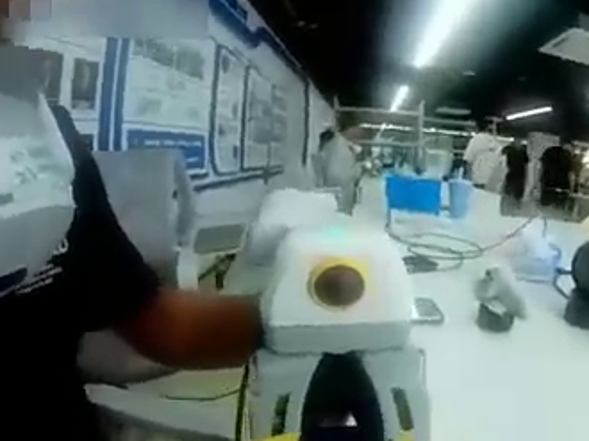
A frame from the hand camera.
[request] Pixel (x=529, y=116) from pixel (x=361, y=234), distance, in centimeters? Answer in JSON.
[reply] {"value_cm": 559.9}
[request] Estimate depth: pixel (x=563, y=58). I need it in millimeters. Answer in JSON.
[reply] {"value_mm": 3230}
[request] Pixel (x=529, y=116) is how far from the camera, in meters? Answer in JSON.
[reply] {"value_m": 4.472}
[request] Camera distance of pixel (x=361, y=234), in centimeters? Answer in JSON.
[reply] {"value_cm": 17.6}
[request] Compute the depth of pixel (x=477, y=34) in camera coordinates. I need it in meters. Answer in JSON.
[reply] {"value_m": 3.584}
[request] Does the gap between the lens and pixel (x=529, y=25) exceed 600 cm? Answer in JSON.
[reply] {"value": false}
